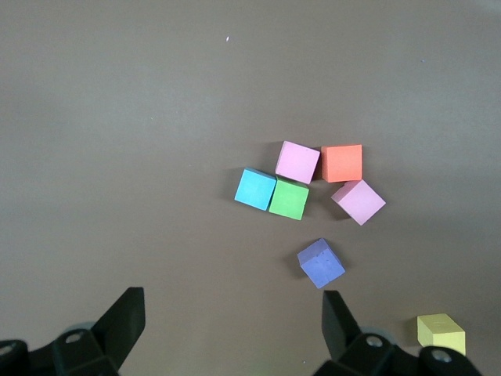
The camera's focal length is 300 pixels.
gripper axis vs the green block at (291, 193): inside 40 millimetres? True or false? False.
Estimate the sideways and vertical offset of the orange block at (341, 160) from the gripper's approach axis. 165 millimetres right; 83 millimetres up.
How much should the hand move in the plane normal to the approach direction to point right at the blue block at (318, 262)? 132 millimetres right; 104 millimetres down.
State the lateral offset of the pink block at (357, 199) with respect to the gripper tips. 196 millimetres right.
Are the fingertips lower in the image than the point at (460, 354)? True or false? False.
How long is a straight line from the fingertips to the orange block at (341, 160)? 417 millimetres.
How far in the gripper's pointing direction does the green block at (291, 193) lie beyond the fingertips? 384 millimetres.
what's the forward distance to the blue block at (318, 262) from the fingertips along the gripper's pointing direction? 392 millimetres.
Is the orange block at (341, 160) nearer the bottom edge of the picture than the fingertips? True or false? False.
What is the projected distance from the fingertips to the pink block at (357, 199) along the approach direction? 380 millimetres.
